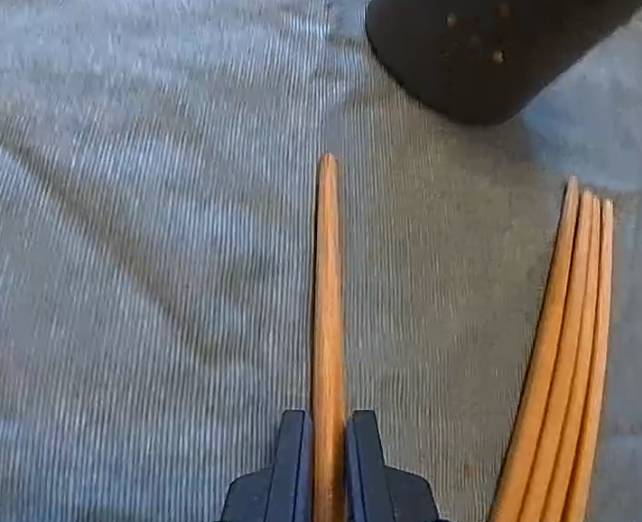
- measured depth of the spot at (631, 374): 18.4 cm
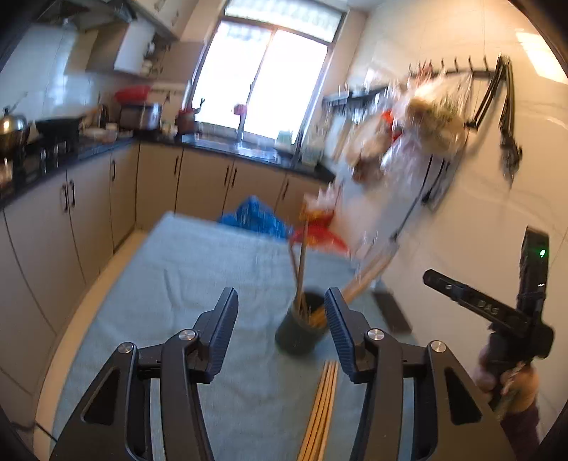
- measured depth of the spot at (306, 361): 33.6 cm
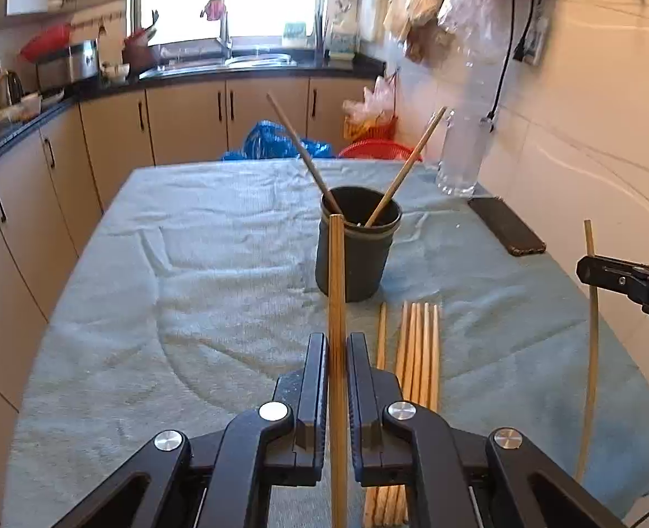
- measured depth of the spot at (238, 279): 38.3 cm
